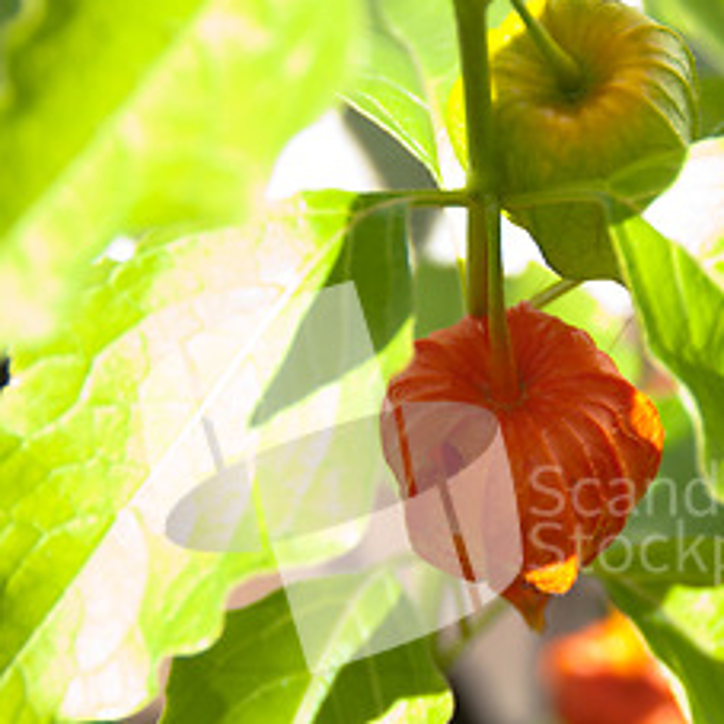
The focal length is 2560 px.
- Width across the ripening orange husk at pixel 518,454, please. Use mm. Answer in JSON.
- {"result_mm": 40}
